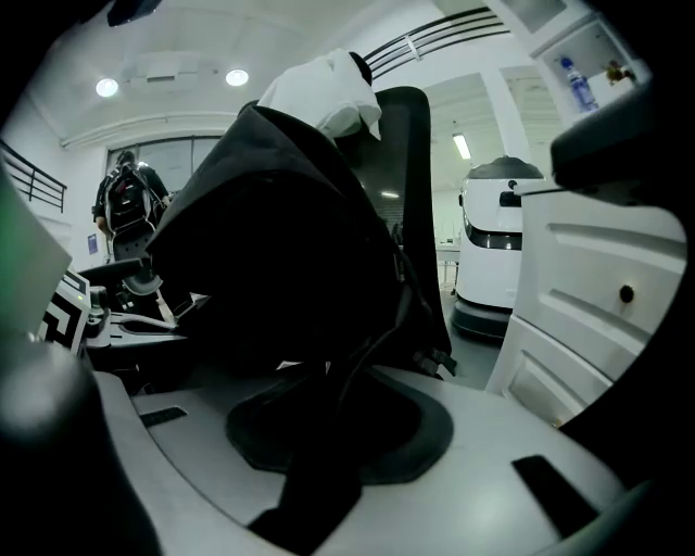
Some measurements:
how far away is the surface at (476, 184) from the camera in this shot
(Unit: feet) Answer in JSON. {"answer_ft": 2.5}
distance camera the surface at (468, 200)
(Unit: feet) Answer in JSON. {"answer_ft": 2.8}
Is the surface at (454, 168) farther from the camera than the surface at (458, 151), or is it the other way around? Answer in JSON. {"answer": "surface at (454, 168)"}
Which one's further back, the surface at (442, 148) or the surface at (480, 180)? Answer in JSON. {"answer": "surface at (442, 148)"}
